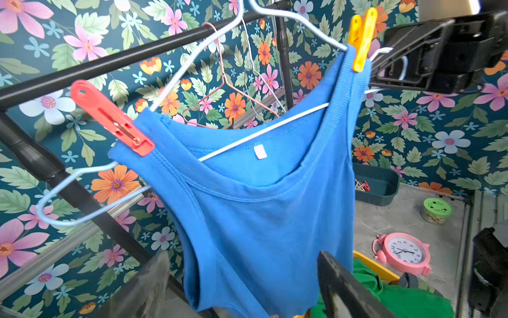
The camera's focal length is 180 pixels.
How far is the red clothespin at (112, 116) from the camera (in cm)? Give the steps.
True size ≈ 1.6 cm
Edge pixels: (104, 127), (119, 109)
Apparent size = √((119 - 104)² + (127 - 109)²) = 23 px
Distance from the camera = focal length · true size / apparent size = 180 · 1.6 / 23 = 12.5 cm
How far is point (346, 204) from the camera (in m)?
0.28
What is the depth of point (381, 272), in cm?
49.9
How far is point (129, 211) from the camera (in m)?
0.57
